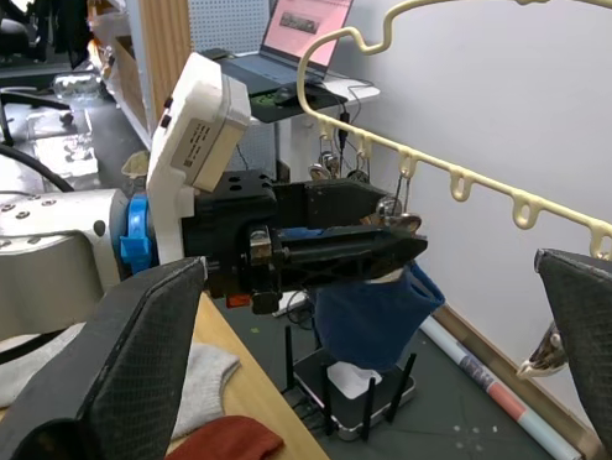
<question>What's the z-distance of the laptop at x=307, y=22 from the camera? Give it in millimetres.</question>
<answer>about 1358 millimetres</answer>
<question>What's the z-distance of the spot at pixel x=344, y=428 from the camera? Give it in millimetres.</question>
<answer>about 1058 millimetres</answer>
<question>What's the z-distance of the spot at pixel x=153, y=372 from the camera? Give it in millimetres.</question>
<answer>about 78 millimetres</answer>
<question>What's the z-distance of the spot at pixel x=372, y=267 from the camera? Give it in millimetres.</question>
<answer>about 218 millimetres</answer>
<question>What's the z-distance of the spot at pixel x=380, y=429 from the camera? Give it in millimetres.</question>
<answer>about 1098 millimetres</answer>
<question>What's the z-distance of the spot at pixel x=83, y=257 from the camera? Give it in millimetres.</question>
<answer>about 208 millimetres</answer>
